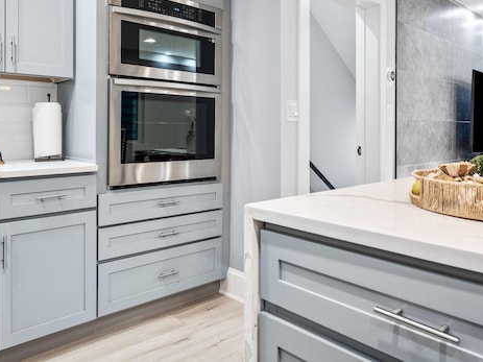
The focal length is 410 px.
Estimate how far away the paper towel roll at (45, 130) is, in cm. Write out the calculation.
Edges: (47, 102), (46, 158)
True size ≈ 32.8 cm
Size in the image = √((47 − 46)² + (158 − 102)²) = 56 px
Depth = focal length × true size / size in the image = 410 × 32.8 / 56 = 240.1 cm
